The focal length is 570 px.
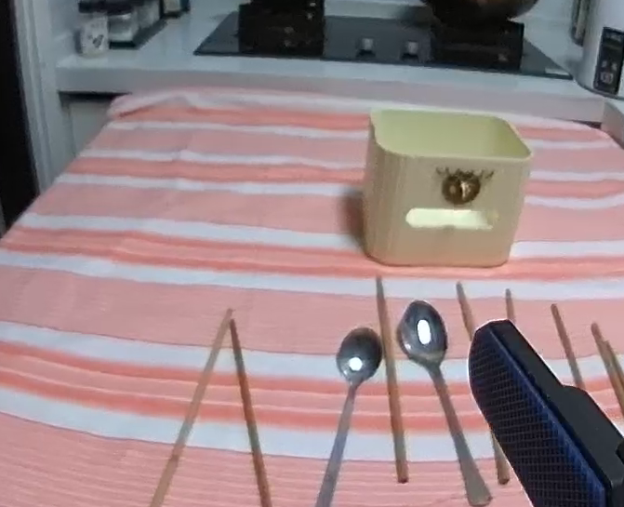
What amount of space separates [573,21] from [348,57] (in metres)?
0.78

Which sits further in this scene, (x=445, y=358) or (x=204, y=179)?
(x=204, y=179)

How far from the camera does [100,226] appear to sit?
61.4 cm

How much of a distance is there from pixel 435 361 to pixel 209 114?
59.7 cm

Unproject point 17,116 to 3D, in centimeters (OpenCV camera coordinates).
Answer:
(-53.6, -24.0, 92.9)

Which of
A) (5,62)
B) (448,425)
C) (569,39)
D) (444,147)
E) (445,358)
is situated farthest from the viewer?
(569,39)

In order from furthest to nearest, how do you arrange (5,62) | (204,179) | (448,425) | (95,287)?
(5,62), (204,179), (95,287), (448,425)

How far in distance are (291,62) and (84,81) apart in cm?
38.4

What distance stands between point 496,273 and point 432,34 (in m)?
0.81

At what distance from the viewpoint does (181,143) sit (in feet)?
2.65

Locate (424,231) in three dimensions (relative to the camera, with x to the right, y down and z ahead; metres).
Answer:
(0.113, -0.020, 0.570)

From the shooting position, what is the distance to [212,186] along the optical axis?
0.71m

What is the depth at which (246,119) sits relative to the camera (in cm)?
89.6

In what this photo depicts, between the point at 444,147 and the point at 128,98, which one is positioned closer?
the point at 444,147

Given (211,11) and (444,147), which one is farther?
(211,11)

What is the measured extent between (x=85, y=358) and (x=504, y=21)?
1050mm

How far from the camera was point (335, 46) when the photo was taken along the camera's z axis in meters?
1.10

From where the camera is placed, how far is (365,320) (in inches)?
20.46

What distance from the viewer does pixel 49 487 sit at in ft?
1.11

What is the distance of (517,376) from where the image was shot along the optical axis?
99 millimetres

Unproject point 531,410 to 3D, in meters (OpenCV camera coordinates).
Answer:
(0.038, 0.028, 0.092)

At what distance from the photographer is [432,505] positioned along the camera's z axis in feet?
1.17

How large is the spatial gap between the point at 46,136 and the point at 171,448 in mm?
781
